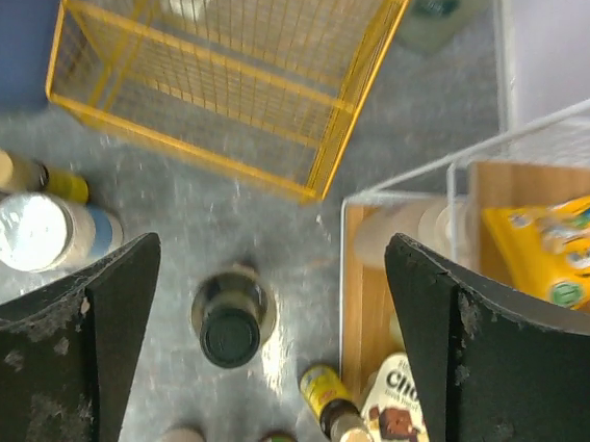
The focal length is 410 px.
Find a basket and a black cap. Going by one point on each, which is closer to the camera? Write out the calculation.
Basket: at (240, 16), depth ≈ 49.9 cm
Black cap: at (229, 332), depth ≈ 20.8 cm
Comparison: 20.8 < 49.9
Closer: black cap
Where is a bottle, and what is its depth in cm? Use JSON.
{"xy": [328, 399], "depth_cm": 36.8}
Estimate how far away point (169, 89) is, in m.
0.478
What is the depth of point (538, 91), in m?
0.513
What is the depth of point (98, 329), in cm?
9.7
